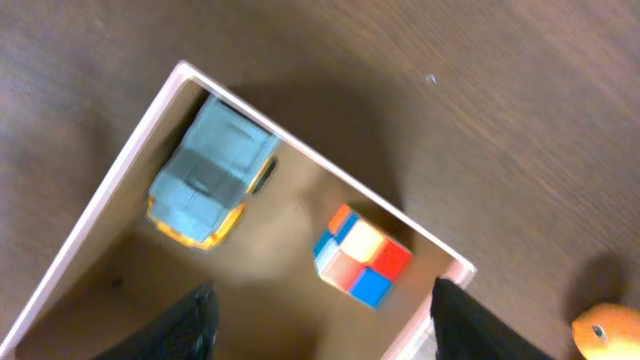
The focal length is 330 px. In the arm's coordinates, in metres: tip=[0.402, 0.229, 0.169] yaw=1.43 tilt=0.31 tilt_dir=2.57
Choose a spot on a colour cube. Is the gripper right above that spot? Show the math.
Colour cube: at (363, 259)
Going straight down, the gripper lands at: (289, 191)
Gap right in the image ≈ 0.049 m
Gap up in the image ≈ -0.040 m
Image right, in the arm's axes = (cos(yaw), sin(yaw)) = (cos(1.43), sin(1.43)) = (0.140, 0.990)
Image up, in the arm's axes = (-sin(yaw), cos(yaw)) = (-0.990, 0.140)
Move = gap right × image right + gap up × image up = 0.049 × (0.140, 0.990) + (-0.040) × (-0.990, 0.140) = (0.046, 0.043) m
Goal = tip + move = (0.402, 0.229) + (0.046, 0.043) = (0.448, 0.272) m
Distance to move = √(0.046² + 0.043²) = 0.063 m
Lined up (within 0.02 m)? 0.063 ≥ 0.02, so no
